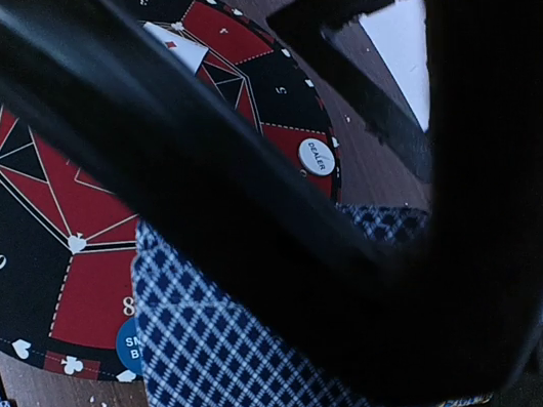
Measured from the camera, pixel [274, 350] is 5.8 cm away.
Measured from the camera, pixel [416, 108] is 55.7 cm away.
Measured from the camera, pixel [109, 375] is 21.4 cm away.
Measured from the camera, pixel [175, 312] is 5.5 cm away.
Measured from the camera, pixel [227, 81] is 38.2 cm away.
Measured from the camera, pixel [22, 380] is 18.4 cm away.
